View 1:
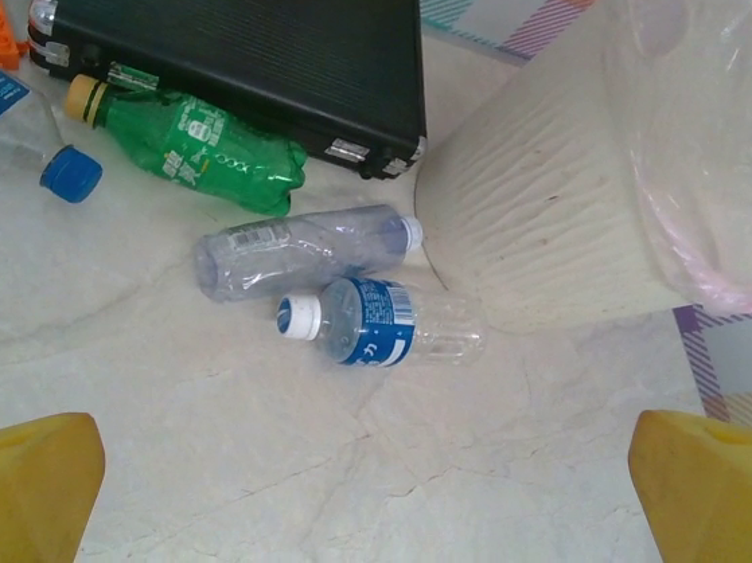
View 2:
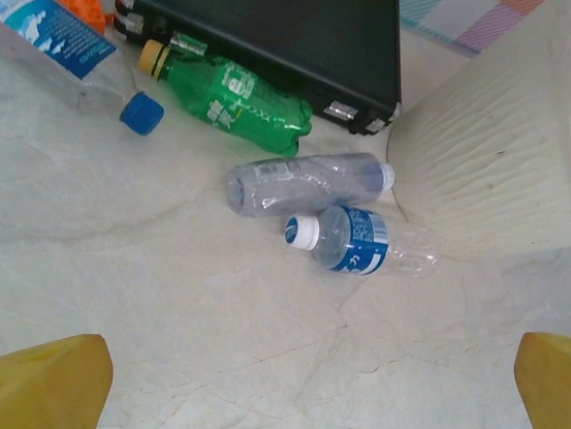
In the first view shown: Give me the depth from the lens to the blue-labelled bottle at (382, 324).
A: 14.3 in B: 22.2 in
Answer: A: 14.3 in
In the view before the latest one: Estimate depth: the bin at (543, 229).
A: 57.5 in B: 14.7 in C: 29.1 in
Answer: B: 14.7 in
